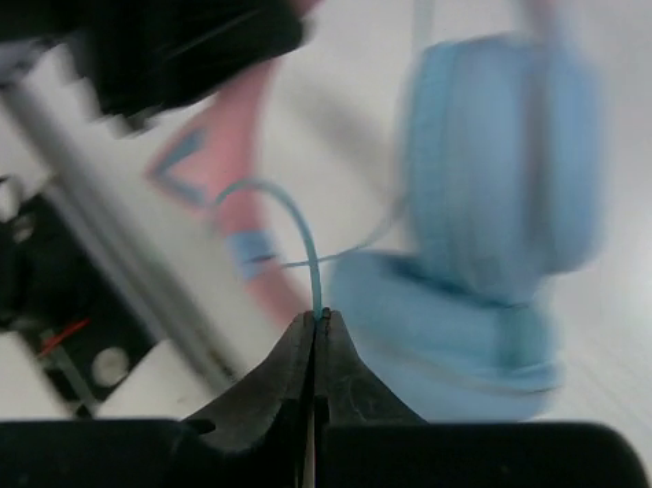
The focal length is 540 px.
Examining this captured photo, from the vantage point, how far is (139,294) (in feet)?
1.465

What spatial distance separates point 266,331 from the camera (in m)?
0.400

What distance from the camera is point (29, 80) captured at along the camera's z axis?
21.43 inches

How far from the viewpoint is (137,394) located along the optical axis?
1.406ft

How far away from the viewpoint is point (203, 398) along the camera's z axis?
16.02 inches

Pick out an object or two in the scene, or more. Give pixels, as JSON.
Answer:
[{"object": "blue earcups", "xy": [501, 167]}, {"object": "thin blue cable", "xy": [298, 214]}]

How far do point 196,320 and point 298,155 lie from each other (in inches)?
5.89

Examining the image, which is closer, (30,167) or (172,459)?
(172,459)

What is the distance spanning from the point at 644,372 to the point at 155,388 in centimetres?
34.1

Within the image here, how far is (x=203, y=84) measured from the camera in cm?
20.5

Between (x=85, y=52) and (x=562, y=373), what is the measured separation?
0.983 feet

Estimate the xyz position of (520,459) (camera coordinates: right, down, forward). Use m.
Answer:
(0.011, 0.013, 0.031)

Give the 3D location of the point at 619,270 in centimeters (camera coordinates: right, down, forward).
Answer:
(17.7, 1.6, 32.1)

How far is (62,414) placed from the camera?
17.73 inches

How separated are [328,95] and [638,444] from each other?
31.1 cm

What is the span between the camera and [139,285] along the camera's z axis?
0.448m

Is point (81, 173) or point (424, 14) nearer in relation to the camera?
point (424, 14)

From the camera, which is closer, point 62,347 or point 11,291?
point 11,291
